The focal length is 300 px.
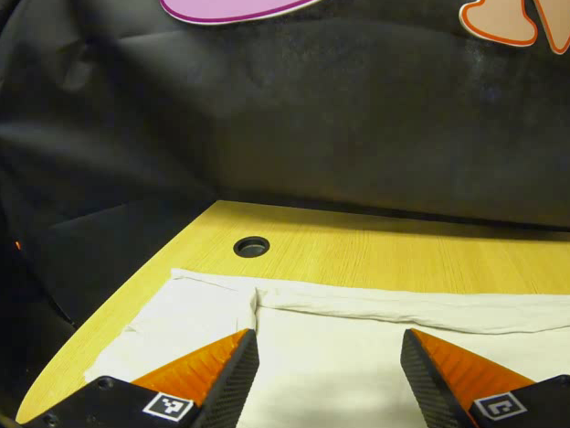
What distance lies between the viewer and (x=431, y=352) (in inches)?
3.97

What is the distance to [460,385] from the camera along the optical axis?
7.2 cm

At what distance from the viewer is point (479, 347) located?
0.200 meters

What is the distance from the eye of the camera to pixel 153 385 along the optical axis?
8.3cm

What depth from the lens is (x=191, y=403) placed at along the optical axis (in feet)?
0.230

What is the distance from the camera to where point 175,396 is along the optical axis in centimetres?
7.7

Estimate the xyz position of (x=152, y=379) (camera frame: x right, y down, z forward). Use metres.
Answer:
(-0.054, 0.070, 0.087)

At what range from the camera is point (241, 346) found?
0.405 ft

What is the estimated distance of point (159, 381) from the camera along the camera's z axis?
0.086 metres

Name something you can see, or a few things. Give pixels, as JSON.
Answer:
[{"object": "wooden table", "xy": [443, 249]}]
